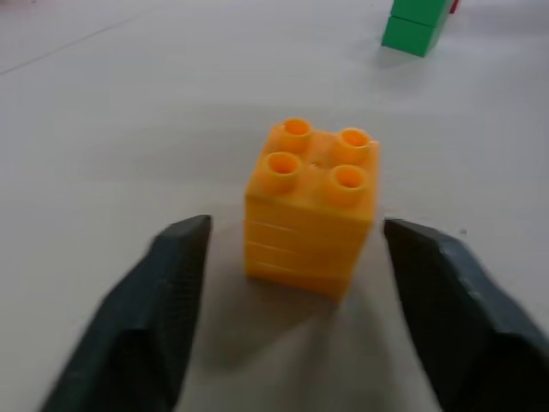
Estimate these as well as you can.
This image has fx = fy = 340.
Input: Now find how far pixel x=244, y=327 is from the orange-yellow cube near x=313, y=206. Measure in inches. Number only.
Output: 1.7
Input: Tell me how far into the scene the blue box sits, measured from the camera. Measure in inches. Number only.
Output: Not in this picture.
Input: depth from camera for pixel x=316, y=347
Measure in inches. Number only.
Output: 3.7
